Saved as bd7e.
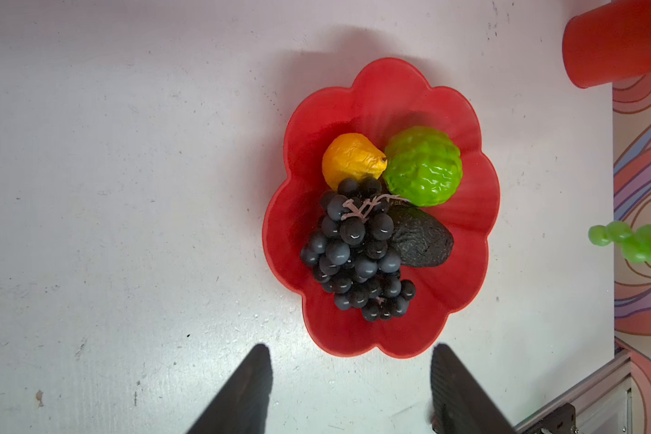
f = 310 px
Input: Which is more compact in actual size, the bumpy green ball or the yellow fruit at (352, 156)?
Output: yellow fruit
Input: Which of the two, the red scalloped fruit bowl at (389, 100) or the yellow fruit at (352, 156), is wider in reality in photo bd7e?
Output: red scalloped fruit bowl
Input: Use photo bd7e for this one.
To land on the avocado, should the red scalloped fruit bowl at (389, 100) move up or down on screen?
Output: down
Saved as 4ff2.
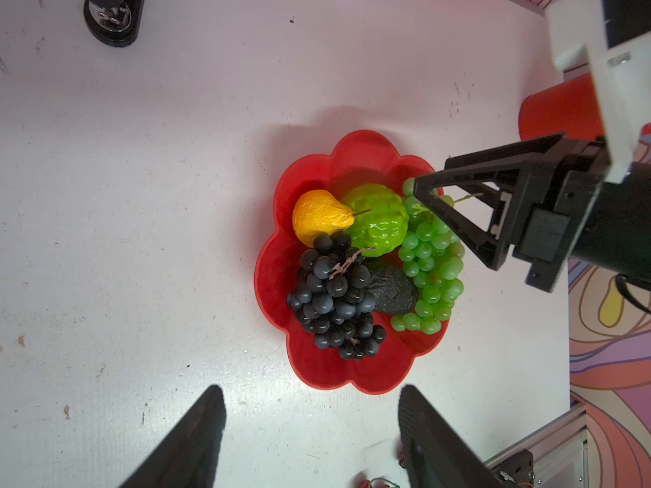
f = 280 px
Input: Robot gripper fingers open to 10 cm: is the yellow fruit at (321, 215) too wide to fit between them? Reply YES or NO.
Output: NO.
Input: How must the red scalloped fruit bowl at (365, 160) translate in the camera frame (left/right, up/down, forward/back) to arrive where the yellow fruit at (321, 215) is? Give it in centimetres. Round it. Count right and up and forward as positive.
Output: [-5, -6, -5]
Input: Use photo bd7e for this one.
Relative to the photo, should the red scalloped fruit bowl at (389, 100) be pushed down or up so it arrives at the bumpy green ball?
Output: down
